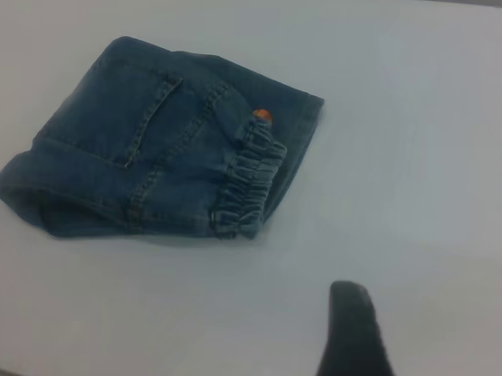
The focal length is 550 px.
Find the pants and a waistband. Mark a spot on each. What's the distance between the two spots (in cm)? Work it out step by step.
Pants: at (146, 145), depth ≈ 55.5 cm
Waistband: at (246, 187), depth ≈ 51.4 cm
Difference across the image ≈ 11.0 cm
Depth difference = 55.5 − 51.4 = 4.1 cm
Total distance = √(difference across the image² + depth difference²) = √(11.0² + 4.1²) = 11.7 cm
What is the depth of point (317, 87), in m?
0.616
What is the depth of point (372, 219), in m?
0.501
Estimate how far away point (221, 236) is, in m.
0.495
